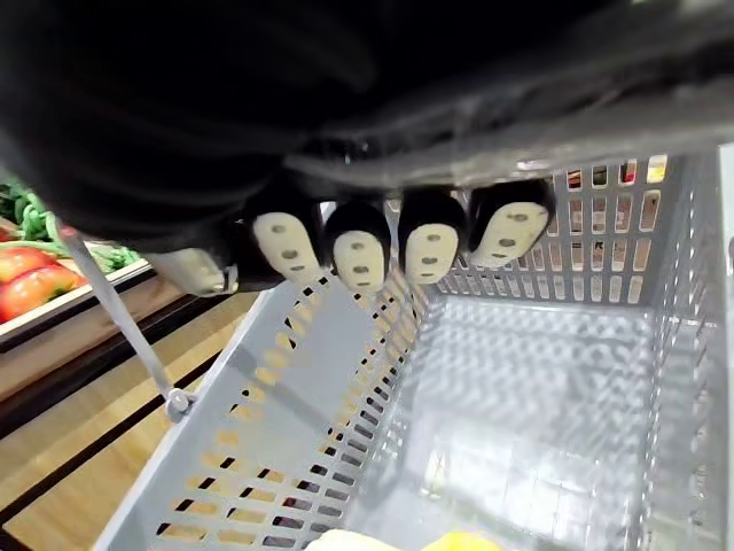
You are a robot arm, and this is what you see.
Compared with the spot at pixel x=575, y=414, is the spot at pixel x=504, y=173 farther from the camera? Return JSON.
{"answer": false}
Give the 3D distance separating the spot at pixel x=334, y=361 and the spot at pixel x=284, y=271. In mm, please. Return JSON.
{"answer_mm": 182}
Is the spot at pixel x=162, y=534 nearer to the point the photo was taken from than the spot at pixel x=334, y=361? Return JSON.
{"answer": true}
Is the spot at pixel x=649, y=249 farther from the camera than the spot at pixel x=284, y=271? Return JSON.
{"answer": true}
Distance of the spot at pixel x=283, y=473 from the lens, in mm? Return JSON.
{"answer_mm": 231}
